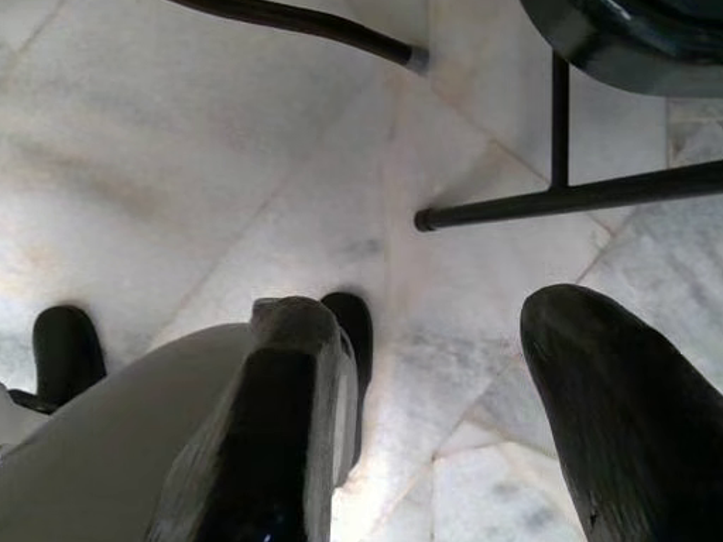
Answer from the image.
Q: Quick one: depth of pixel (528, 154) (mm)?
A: 621 millimetres
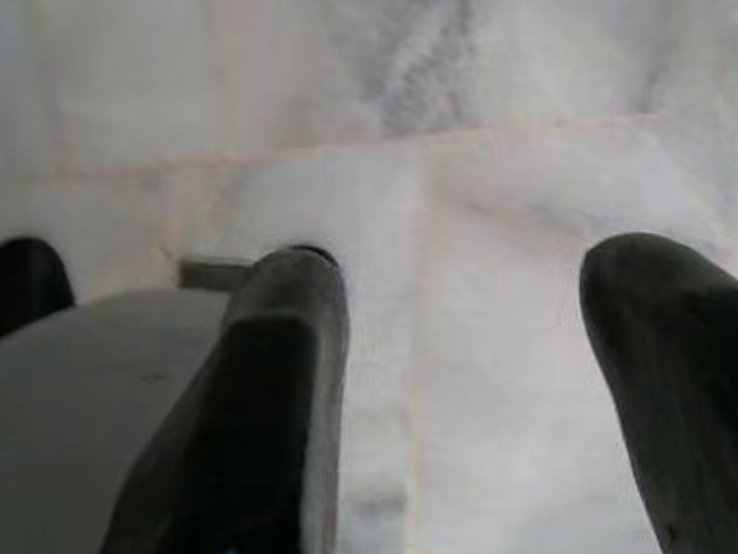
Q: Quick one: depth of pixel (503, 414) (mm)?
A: 641 millimetres
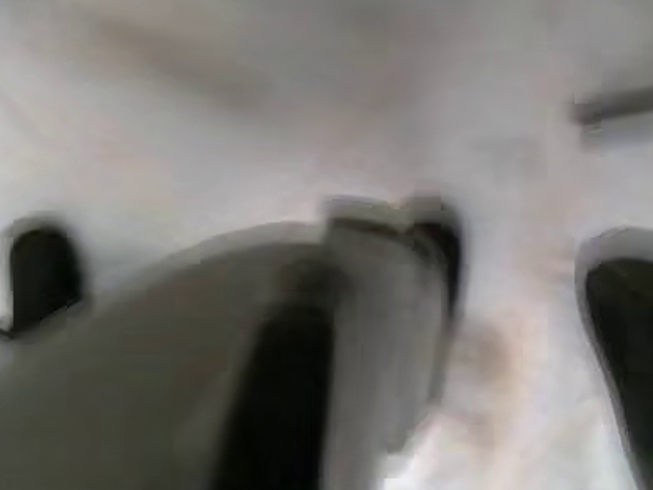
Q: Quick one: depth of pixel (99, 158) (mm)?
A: 647 millimetres
